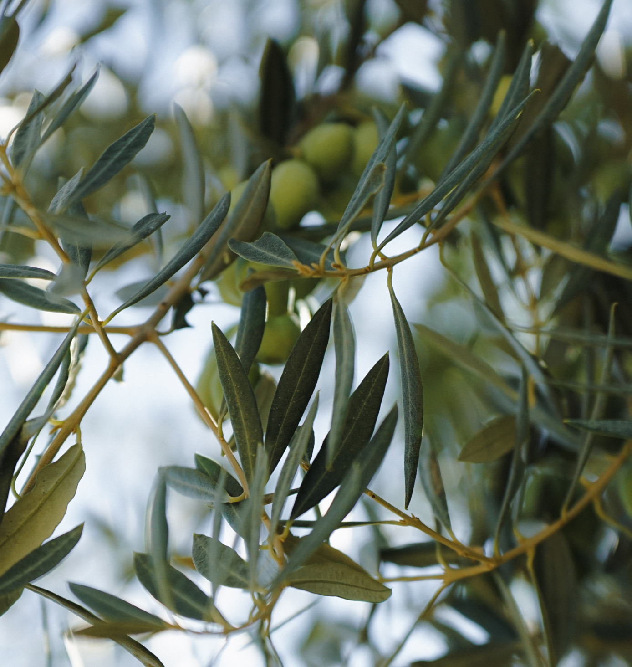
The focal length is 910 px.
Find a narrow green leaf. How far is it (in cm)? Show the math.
Position in the image: (409, 394)
Opposite edges: (389, 278), (406, 508)
Size in the image = √((406 − 389)² + (508 − 278)²) = 231 px
True size ≈ 5.3 cm
Distance = focal length × true size ÷ size in the image = 910 × 5.3 ÷ 231 = 20.9 cm
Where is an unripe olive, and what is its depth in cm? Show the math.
Position in the image: (293, 192)
Opposite edges: (287, 228), (297, 160)
Size in the image = √((297 − 287)² + (228 − 160)²) = 69 px
True size ≈ 2.2 cm
Distance = focal length × true size ÷ size in the image = 910 × 2.2 ÷ 69 = 29.0 cm
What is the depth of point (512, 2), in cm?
32.8
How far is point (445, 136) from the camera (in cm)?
31.2
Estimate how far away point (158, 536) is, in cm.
20.4
